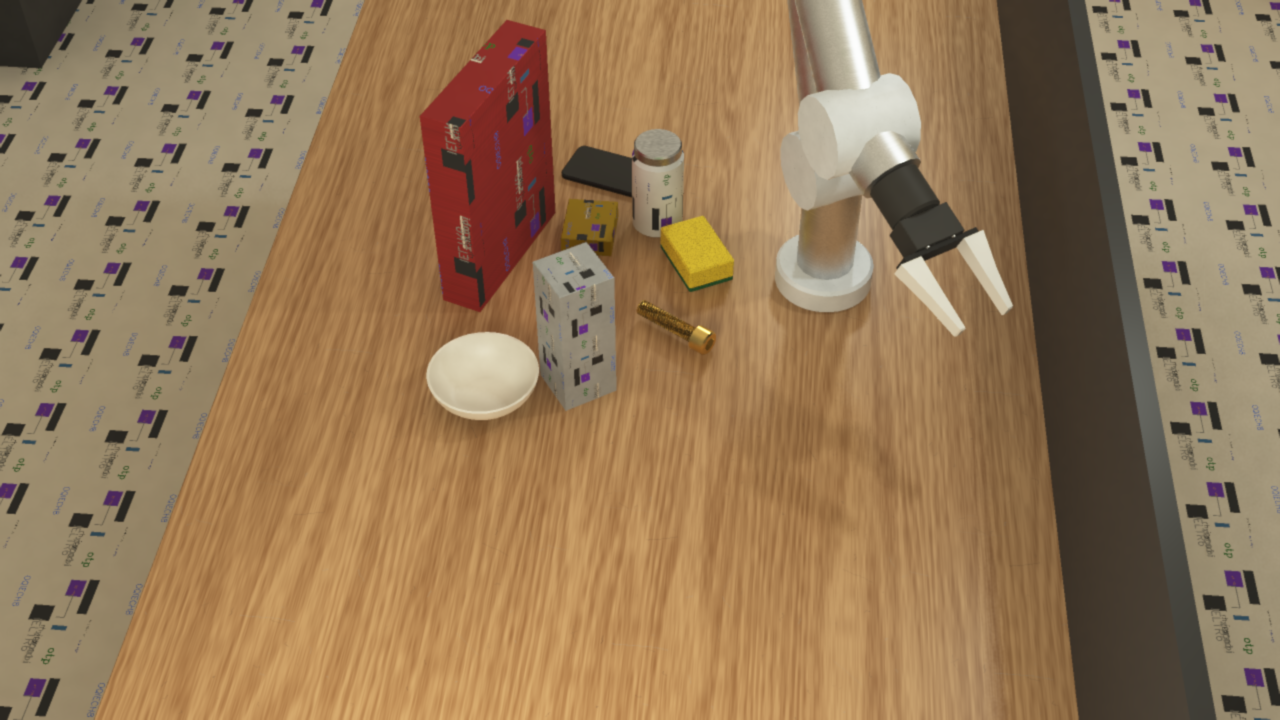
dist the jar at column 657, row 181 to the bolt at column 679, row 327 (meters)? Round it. 0.2 m
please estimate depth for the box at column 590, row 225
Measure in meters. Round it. 2.0 m
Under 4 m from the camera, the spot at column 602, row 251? Yes
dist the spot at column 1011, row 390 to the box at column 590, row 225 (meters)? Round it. 0.6 m
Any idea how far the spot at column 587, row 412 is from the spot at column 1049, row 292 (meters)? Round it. 0.6 m
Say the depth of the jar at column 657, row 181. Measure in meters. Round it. 2.0 m
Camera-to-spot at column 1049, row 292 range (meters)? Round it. 1.9 m
